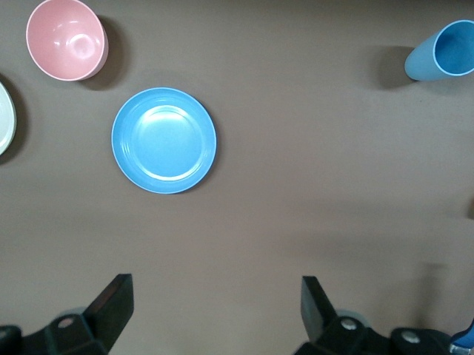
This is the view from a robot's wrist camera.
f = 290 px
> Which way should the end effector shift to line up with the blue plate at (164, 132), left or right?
Left.
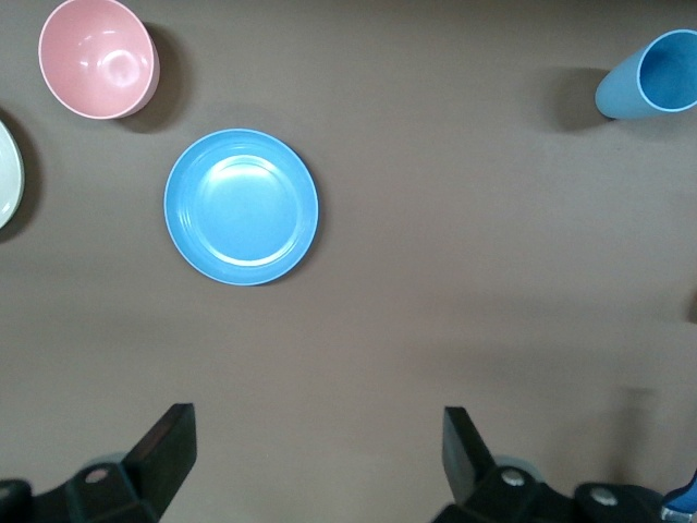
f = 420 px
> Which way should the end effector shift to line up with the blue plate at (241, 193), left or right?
Left.
